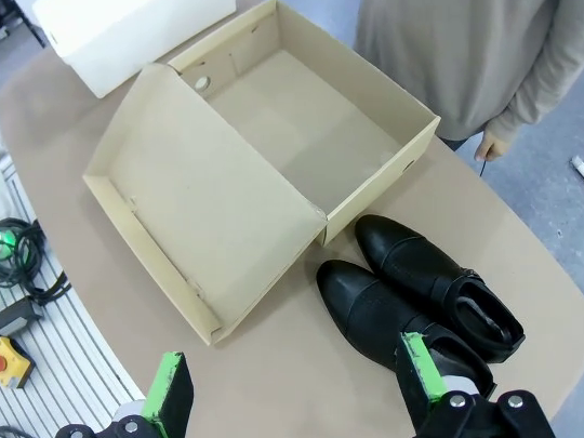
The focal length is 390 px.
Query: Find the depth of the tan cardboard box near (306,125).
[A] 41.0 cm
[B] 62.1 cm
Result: [B]
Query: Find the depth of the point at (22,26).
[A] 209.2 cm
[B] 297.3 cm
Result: [A]
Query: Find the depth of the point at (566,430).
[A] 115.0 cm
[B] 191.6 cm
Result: [A]
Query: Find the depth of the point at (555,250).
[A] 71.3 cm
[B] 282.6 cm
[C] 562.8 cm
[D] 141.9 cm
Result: [D]
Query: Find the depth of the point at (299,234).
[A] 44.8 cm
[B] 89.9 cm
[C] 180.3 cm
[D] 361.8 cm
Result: [A]
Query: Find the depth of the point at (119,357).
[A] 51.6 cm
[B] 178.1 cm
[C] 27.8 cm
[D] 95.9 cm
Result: [A]
